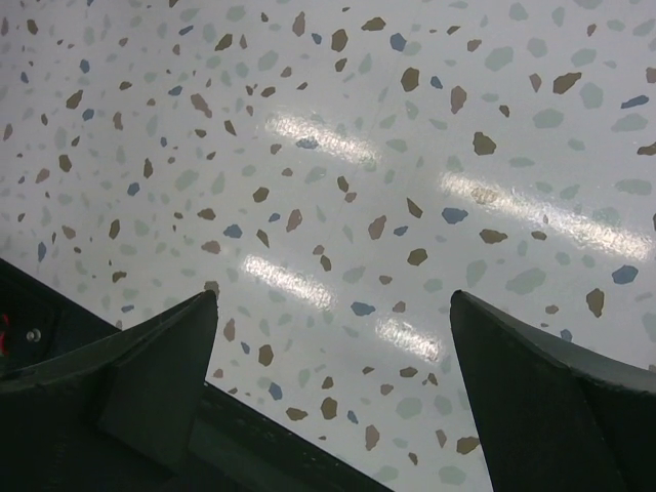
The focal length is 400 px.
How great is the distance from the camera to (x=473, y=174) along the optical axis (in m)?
0.30

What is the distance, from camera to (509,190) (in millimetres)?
294

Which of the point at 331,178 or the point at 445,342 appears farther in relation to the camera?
the point at 331,178

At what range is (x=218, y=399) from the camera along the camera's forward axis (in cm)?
36.4

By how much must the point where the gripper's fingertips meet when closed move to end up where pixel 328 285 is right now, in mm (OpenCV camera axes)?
(-5, 10, 186)

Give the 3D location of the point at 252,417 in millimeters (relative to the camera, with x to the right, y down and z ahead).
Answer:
(-74, 146, 354)

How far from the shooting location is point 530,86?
0.29m

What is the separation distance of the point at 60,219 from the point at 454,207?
1.311 feet

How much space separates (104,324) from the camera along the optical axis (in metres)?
0.40

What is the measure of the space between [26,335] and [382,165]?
413mm

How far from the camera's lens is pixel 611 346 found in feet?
0.90

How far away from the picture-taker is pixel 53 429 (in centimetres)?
6.3

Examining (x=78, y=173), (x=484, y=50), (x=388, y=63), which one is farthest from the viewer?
(x=78, y=173)

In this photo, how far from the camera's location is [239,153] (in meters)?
0.36

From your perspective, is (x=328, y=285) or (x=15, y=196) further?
(x=15, y=196)

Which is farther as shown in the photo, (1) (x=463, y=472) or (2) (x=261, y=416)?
(2) (x=261, y=416)

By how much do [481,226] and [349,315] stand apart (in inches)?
4.89

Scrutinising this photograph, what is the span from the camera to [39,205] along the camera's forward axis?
0.43m

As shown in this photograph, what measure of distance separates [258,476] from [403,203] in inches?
10.41

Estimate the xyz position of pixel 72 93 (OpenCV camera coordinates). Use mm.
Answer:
(-278, -167, 420)

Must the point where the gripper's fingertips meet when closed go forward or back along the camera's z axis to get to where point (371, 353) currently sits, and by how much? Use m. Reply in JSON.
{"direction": "forward", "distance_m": 0.175}

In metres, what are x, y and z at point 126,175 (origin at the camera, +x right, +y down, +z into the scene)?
(-0.208, -0.076, 0.398)

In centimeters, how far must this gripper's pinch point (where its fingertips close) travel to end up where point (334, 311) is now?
18.7

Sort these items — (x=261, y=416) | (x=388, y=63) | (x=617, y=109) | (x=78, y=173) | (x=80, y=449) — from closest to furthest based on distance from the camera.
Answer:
(x=80, y=449), (x=617, y=109), (x=388, y=63), (x=261, y=416), (x=78, y=173)

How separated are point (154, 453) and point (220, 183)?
0.30 m

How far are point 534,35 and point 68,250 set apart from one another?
472mm

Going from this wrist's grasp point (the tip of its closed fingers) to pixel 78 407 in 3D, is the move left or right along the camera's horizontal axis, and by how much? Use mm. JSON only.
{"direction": "left", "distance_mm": 44}
